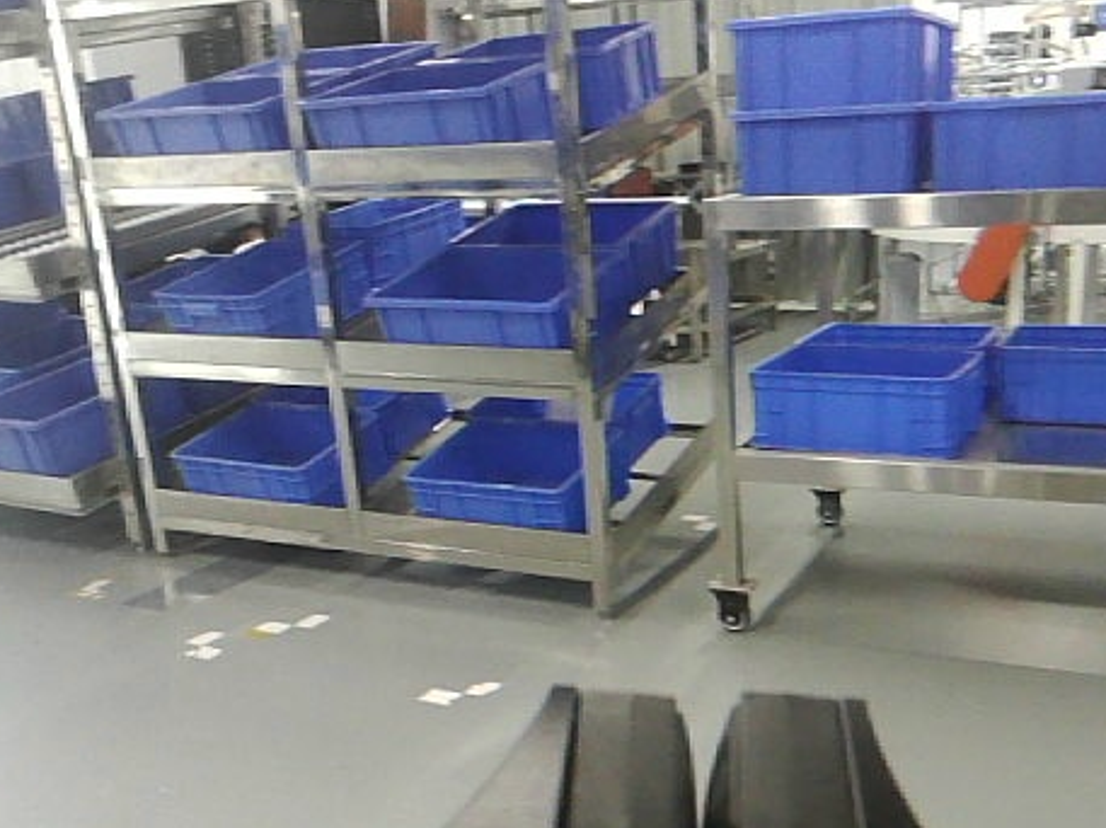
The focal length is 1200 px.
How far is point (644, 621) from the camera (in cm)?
248.8
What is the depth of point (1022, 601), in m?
2.50
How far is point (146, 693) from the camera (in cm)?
227.6
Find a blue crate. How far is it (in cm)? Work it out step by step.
Pixel: (845, 56)
Edge pixels: (736, 65), (951, 53)
Size in the image = √((951 − 736)² + (65 − 53)²) = 215 px
Physical size ≈ 39.9 cm
Depth = focal length × physical size / size in the image = 1200 × 39.9 / 215 = 222.7 cm
